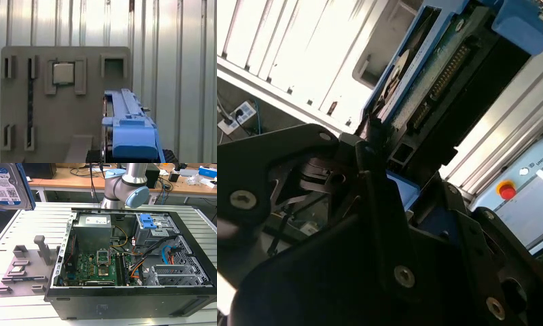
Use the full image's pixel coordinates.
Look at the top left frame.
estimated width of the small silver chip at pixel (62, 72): 3cm.
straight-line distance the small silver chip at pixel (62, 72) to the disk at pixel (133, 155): 37cm.
